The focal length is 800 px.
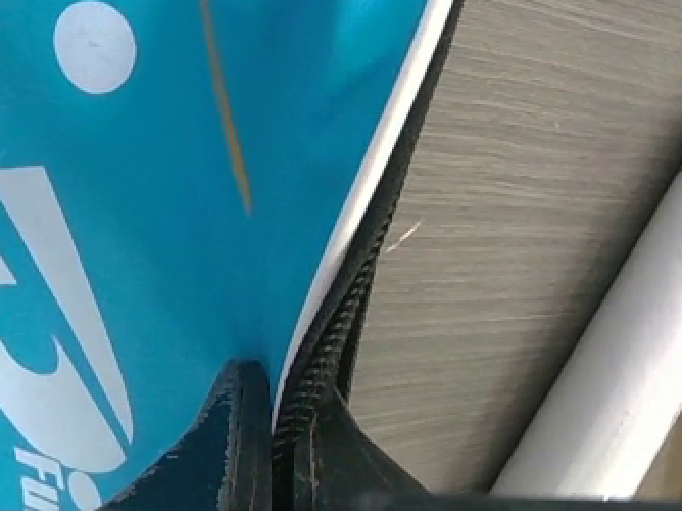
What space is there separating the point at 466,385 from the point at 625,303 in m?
0.12

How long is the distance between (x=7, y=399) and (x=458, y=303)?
9.18 inches

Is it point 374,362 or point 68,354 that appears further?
point 374,362

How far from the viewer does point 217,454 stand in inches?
3.72

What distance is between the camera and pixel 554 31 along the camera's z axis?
416 mm

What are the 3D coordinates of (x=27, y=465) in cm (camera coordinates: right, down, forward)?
(-10.5, 7.0, 25.9)

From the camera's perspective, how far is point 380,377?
15.50 inches

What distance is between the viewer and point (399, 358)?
1.308 ft

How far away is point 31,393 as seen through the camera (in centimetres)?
25.3

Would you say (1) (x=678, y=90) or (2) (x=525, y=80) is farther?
(1) (x=678, y=90)

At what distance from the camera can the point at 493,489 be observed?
463 millimetres

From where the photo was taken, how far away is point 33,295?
24.5 cm

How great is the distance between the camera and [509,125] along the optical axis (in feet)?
1.35

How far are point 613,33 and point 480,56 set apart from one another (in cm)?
9.9

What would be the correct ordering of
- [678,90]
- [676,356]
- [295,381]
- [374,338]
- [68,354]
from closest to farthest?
[295,381] < [68,354] < [374,338] < [676,356] < [678,90]

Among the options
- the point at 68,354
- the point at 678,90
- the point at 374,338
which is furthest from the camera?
the point at 678,90

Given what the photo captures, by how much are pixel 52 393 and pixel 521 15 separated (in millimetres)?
285

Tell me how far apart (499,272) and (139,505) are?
365 mm

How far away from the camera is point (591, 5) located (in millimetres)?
428

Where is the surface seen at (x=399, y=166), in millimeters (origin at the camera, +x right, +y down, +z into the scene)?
(8, -12, 114)

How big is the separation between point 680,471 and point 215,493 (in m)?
0.58

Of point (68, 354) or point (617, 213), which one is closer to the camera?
point (68, 354)

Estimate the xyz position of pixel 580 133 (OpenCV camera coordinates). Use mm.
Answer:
(130, -66, 444)
